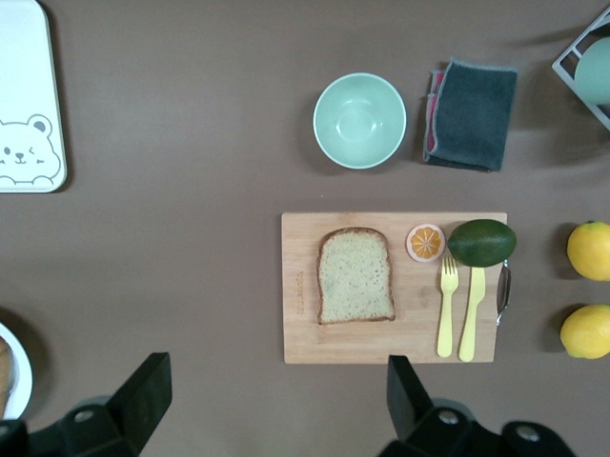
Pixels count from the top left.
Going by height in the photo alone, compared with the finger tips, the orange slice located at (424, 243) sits higher.
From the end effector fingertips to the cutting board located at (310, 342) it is 42.9 centimeters.
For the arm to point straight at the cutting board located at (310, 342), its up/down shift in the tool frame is 16.3 centimeters down.
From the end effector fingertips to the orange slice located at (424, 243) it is 42.1 centimeters.
